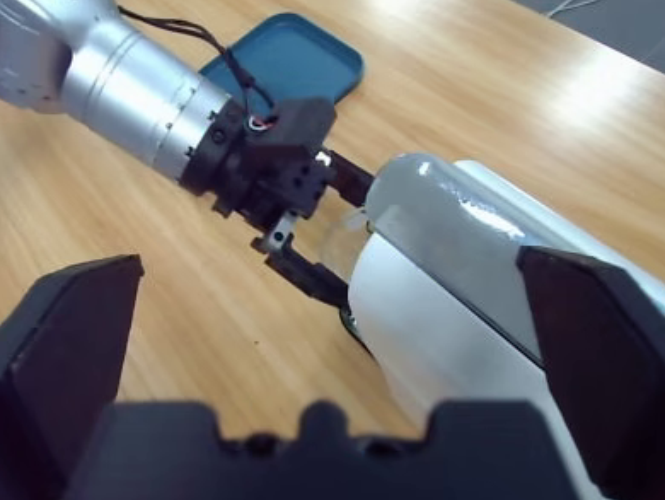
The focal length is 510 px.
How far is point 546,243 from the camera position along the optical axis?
0.210 metres

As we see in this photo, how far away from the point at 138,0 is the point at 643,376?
0.821 metres

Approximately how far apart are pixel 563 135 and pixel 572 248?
328 mm

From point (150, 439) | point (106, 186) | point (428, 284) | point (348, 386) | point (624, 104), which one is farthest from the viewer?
point (106, 186)

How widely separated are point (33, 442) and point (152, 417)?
0.111 feet

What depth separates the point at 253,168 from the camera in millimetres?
311

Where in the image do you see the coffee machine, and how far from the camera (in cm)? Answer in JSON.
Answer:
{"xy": [563, 313], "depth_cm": 10.2}

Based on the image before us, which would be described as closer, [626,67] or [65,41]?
[65,41]

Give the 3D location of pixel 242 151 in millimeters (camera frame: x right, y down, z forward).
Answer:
(-55, -60, 311)

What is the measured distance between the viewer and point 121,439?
2.11 inches

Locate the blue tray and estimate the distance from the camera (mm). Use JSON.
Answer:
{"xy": [290, 53], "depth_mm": 618}

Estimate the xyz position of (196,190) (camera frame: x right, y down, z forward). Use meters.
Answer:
(-0.088, -0.038, 0.329)

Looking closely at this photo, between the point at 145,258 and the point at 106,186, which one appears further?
the point at 106,186

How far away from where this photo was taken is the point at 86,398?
3.53 inches

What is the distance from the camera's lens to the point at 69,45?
1.014 feet

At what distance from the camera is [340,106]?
1.859ft

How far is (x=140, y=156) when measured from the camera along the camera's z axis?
0.326 meters

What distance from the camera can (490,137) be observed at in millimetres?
510

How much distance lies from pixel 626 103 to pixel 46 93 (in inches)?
19.57
